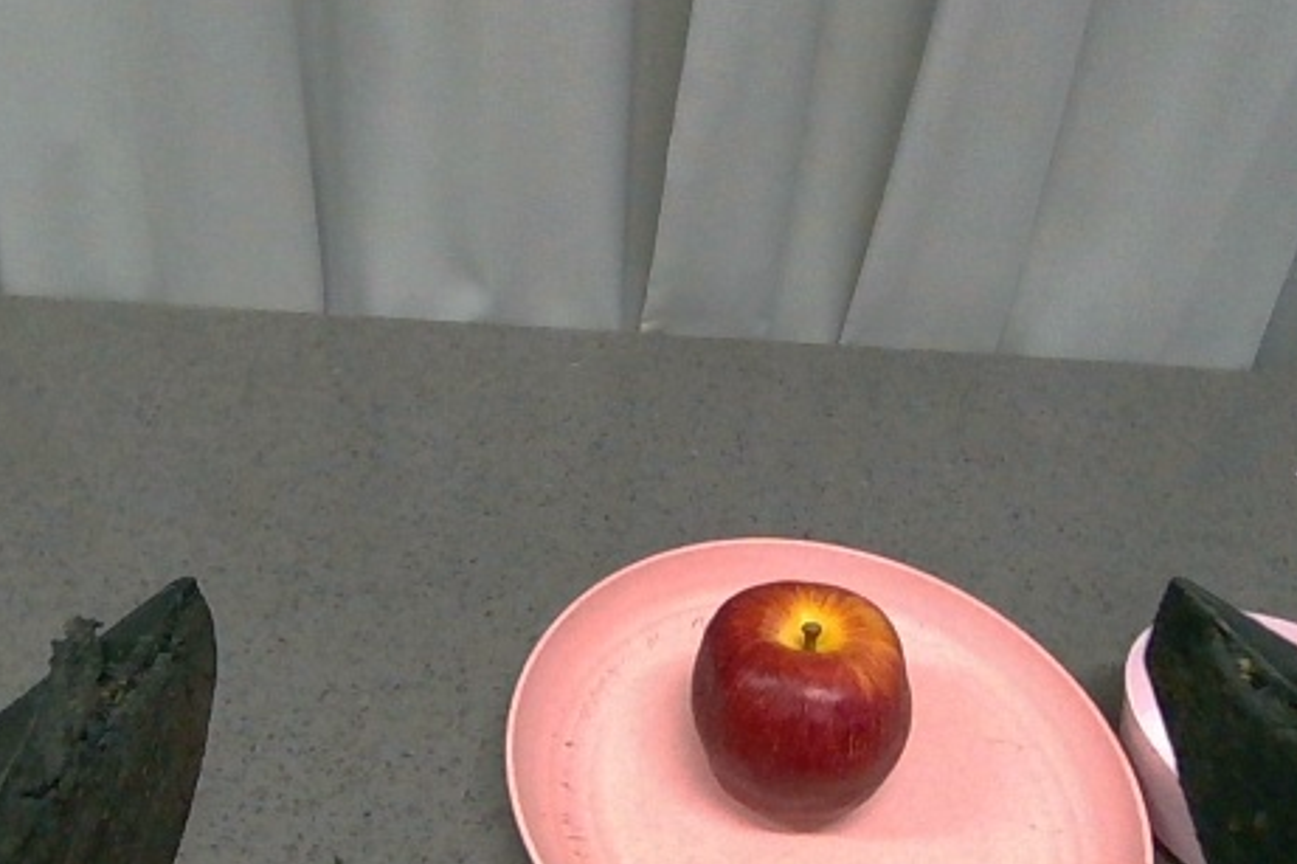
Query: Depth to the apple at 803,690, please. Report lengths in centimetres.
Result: ~36.6 centimetres.
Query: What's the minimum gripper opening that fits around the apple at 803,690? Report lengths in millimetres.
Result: ~72 millimetres.
